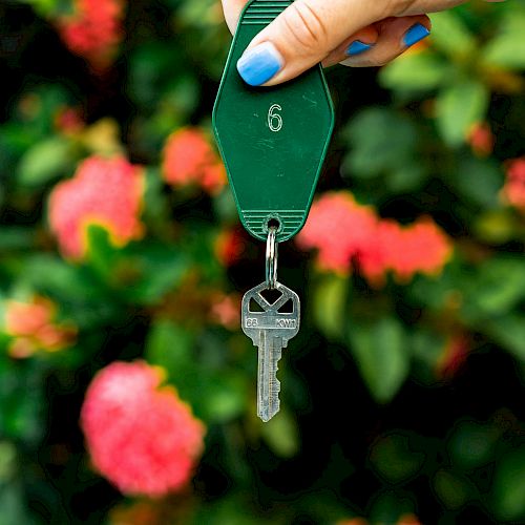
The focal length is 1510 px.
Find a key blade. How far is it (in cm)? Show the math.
Position in the image: (268, 376)
Edge pixels: (266, 422), (269, 332)
Apparent size = sqrt((269 - 266)^2 + (422 - 332)^2) = 90 px
Real size: about 3.5 cm
Depth = focal length * real size / apparent size = 1510 * 3.5 / 90 = 58.7 cm
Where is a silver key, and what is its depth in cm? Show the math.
Position in the image: (270, 340)
Edge pixels: (266, 421), (275, 281)
Apparent size = sqrt((275 - 266)^2 + (421 - 281)^2) = 140 px
Real size: about 5.3 cm
Depth = focal length * real size / apparent size = 1510 * 5.3 / 140 = 57.2 cm
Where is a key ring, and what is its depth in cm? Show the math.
Position in the image: (271, 258)
Edge pixels: (271, 289), (272, 226)
Apparent size = sqrt((272 - 271)^2 + (289 - 226)^2) = 63 px
Real size: about 2.3 cm
Depth = focal length * real size / apparent size = 1510 * 2.3 / 63 = 55.1 cm
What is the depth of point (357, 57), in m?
0.64
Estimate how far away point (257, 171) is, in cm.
56.5
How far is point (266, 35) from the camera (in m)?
0.56
